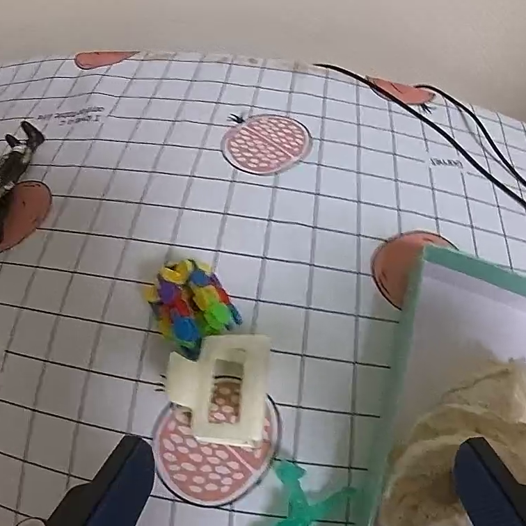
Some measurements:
Input: I'm curious how wide the multicoloured ball is.
Output: 3.9 cm
Input: Roughly how far is the green plastic toy at (299,517) from the dark figurine at (1,190) in the actual scene?
Output: 27.4 cm
Input: Along the viewing direction, how far away is the green plastic toy?
Output: 19.7 cm
